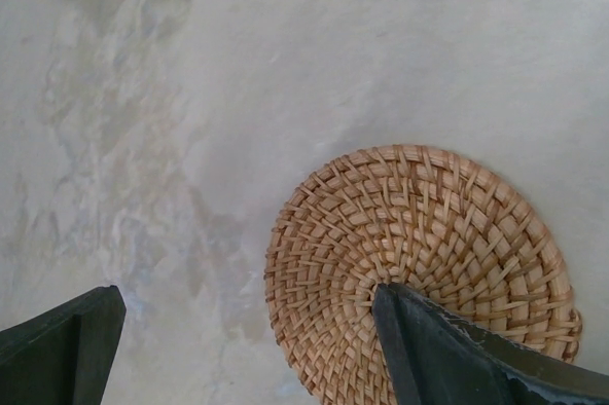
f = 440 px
[INFO] jaw tip to the woven coaster at x=402, y=216 distance (cm): 6
